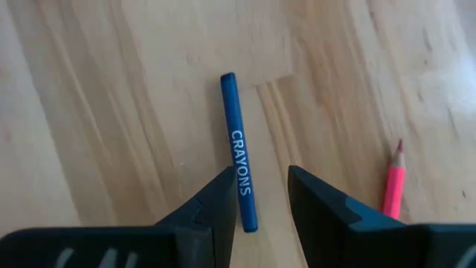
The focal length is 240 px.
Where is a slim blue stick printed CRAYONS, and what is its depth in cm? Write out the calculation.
Pixel: (238, 151)
Edges: (227, 74), (251, 232)
Apparent span = √((251 - 227)² + (232 - 74)²) = 160 px
Actual span ≈ 7.7 cm
Depth = focal length · actual span / apparent span = 240 · 7.7 / 160 = 11.6 cm
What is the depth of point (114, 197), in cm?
12.0
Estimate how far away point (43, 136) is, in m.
0.12
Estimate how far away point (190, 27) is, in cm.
12.2
